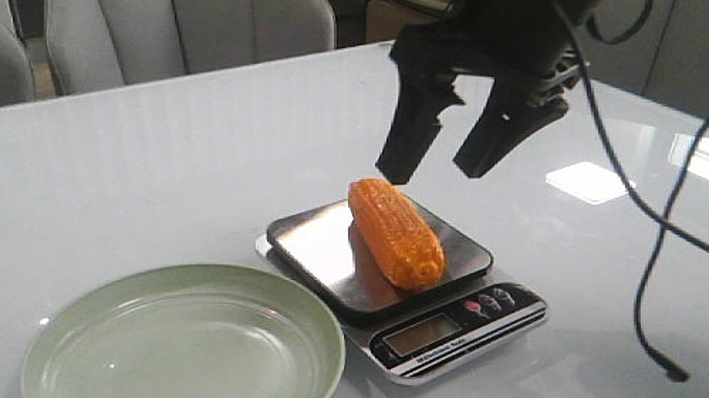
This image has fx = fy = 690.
[request] Measure the width of the corn seen at (404, 246) from the image. A rough figure will do.
[reply] Around 4 cm, I'd say.
[request] What's the z-distance of the plate seen at (145, 378) from the camera? A rough figure will do.
[reply] Approximately 45 cm.
